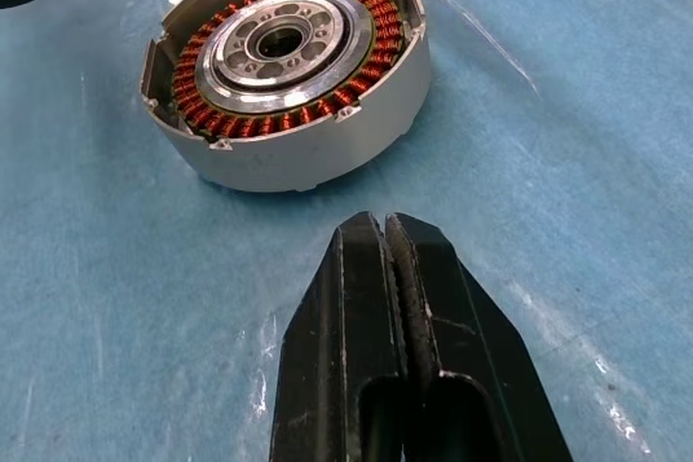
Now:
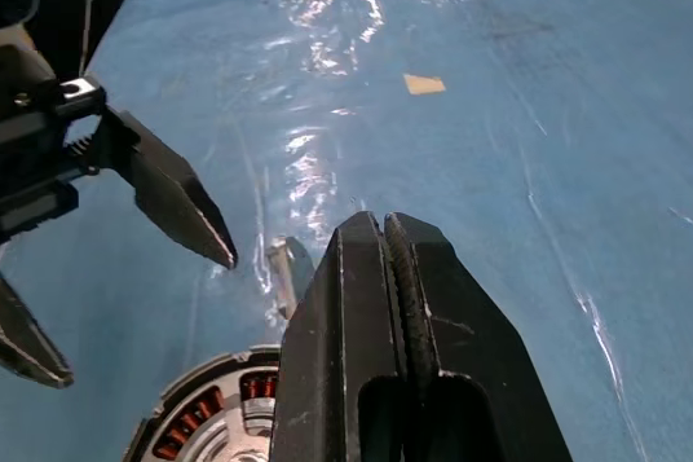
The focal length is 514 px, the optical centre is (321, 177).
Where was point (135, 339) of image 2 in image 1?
[99, 74]
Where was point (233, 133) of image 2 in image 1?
out of view
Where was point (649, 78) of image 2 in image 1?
out of view
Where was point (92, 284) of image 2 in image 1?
[38, 55]
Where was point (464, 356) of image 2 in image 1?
on the gripper
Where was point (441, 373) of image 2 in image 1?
on the gripper
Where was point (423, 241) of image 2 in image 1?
on the gripper
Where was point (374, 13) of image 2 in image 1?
out of view
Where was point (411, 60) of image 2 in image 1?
out of view
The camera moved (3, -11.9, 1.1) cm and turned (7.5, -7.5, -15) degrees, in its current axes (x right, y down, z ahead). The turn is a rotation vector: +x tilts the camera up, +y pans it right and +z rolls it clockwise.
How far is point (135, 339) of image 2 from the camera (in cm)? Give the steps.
Same point in image 1: (99, 74)
Lens distortion: small
Without the rotation = (99, 74) rotated by (-7.5, 7.5, 15) degrees = (201, 103)
Disparity in y = 103 − 339 = -236 px
Pixels from centre = 103 − 177 = -74 px
Depth = (focal length × move down − pixels from centre × move ahead) / disparity = (514 × (-11.9) − (-74) × 1.1) / (-236) = (-6116.6 − (-81.4)) / (-236) = -6035.2 / (-236) = 25.6 cm
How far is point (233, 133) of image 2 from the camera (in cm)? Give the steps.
Same point in image 1: out of view, so can't triangulate
Depth by eye ≈ 36.3 cm
